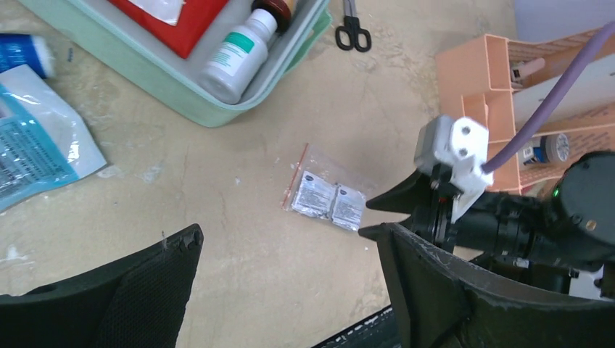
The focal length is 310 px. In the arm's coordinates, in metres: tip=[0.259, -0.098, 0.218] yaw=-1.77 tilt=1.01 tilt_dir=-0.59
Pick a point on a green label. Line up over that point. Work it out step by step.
Green label: pixel (236, 58)
Spot straight below the gripper: (199, 212)
Gap right in the image ≈ 0.016 m
Gap up in the image ≈ 0.147 m
Image right, in the arm's axes = (cos(yaw), sin(yaw)) = (cos(-1.77), sin(-1.77)) = (-0.198, -0.980)
Image up, in the arm's axes = (-sin(yaw), cos(yaw)) = (0.980, -0.198)
Move = gap right * image right + gap up * image up = 0.016 * (-0.198, -0.980) + 0.147 * (0.980, -0.198) = (0.141, -0.045) m
Goal = tip + move = (0.259, -0.098) + (0.141, -0.045) = (0.400, -0.143) m
Distance to move = sqrt(0.141^2 + (-0.045)^2) = 0.148 m
Lined up to begin with (within 0.02 m)? 0.148 >= 0.02, so no
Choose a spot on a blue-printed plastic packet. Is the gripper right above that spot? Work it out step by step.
Blue-printed plastic packet: pixel (36, 156)
Spot straight below the gripper: (199, 212)
Gap right in the image ≈ -0.130 m
Gap up in the image ≈ 0.047 m
Image right, in the arm's axes = (cos(yaw), sin(yaw)) = (cos(-1.77), sin(-1.77)) = (-0.198, -0.980)
Image up, in the arm's axes = (-sin(yaw), cos(yaw)) = (0.980, -0.198)
Move = gap right * image right + gap up * image up = -0.130 * (-0.198, -0.980) + 0.047 * (0.980, -0.198) = (0.072, 0.118) m
Goal = tip + move = (0.259, -0.098) + (0.072, 0.118) = (0.331, 0.020) m
Distance to move = sqrt(0.072^2 + 0.118^2) = 0.138 m
Lined up (within 0.02 m)? 0.138 >= 0.02, so no
